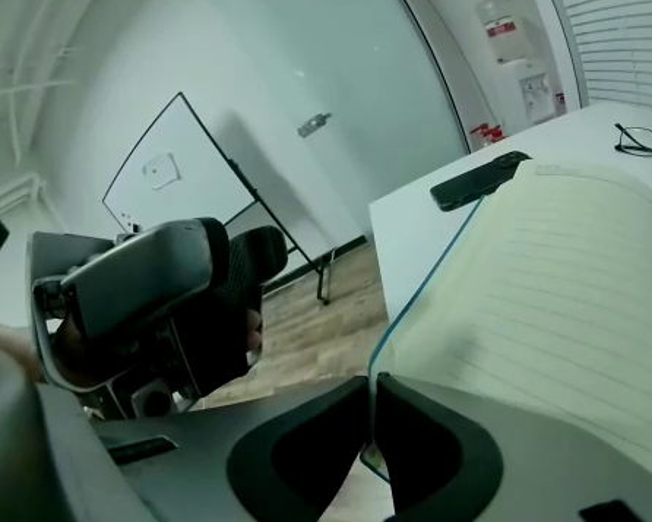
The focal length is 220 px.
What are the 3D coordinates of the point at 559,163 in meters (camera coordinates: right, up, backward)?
(0.282, 0.128, -0.167)

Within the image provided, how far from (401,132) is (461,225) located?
1.238 metres

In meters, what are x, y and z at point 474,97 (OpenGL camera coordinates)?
(0.967, 1.164, -1.097)

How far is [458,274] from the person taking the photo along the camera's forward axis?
6.47 inches

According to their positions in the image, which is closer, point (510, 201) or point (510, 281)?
point (510, 281)

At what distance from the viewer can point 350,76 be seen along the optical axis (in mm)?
1028

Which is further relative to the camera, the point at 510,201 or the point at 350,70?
the point at 350,70

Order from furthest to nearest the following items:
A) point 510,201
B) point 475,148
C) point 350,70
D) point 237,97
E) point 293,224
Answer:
1. point 293,224
2. point 237,97
3. point 475,148
4. point 350,70
5. point 510,201

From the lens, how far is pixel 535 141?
22.8 cm

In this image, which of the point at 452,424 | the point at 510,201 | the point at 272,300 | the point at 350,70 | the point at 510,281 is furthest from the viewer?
the point at 272,300

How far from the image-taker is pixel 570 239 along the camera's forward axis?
0.108 metres

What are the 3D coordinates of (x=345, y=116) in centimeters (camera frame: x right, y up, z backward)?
(8.5, 84.2, -115.7)

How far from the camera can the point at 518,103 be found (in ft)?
2.993

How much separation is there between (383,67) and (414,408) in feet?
4.818

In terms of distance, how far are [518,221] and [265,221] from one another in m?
1.736

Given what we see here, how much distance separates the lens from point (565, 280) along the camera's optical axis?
0.312 feet

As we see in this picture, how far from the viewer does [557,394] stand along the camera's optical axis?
0.063 meters

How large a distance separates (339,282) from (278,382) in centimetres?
82.6

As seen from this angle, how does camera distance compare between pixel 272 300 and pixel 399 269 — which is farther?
pixel 272 300

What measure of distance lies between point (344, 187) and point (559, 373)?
1450 mm

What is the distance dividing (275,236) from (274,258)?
0.011 metres

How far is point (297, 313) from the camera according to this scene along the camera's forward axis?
5.763 feet

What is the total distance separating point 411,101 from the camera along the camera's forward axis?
104.8 centimetres
